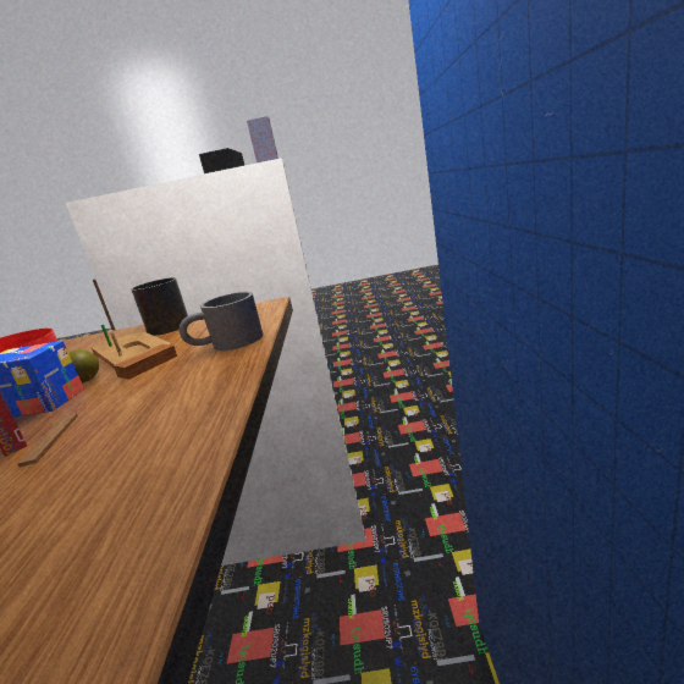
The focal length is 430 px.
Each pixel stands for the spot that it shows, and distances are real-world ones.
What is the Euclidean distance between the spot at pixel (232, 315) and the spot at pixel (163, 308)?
8.3 inches
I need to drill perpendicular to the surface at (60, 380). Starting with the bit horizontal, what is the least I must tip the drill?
0 deg
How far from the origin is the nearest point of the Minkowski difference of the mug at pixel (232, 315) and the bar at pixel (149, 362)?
1.1 inches
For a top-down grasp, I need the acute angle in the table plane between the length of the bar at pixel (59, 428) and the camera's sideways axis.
81 deg
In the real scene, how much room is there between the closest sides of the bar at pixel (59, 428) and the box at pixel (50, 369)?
1.6 inches
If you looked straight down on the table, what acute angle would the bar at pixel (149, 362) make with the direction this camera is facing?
40 deg
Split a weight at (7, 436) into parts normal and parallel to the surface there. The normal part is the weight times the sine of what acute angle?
0 deg
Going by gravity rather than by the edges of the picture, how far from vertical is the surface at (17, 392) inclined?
0 deg
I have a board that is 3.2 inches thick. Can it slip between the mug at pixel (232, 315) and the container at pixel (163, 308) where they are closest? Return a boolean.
true
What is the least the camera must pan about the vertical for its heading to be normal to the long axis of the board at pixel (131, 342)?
49 deg
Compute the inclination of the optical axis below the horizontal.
20 deg
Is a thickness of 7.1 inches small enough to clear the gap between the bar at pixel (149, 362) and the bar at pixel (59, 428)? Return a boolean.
false
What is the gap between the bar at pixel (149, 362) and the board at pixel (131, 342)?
0.4 inches
